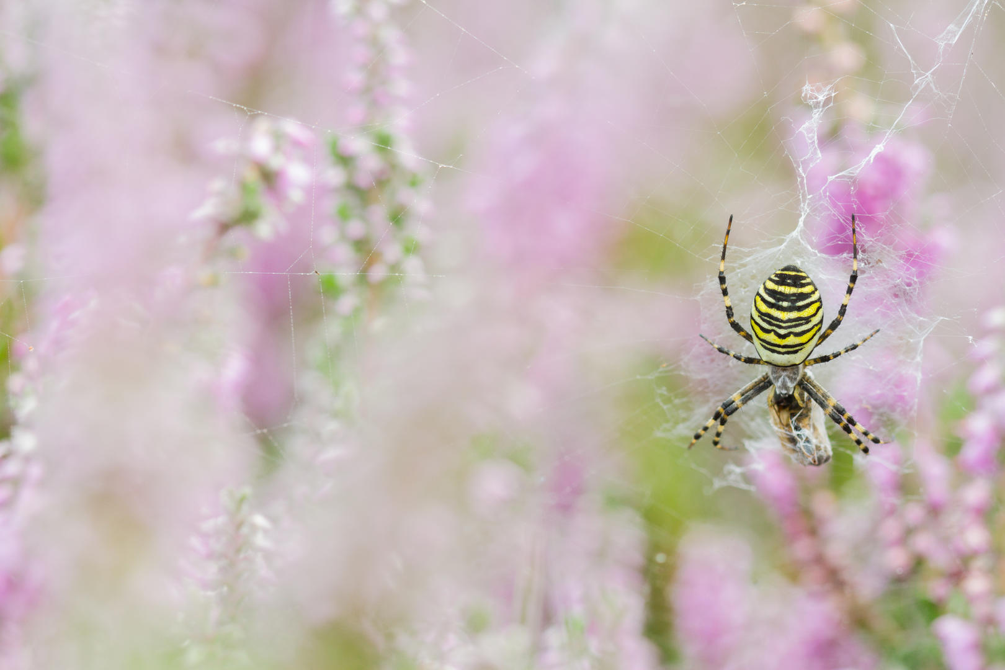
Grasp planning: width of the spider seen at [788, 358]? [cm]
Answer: 1.8
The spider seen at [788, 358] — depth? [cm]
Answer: 9.8
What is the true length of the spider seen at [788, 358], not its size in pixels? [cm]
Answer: 2.9
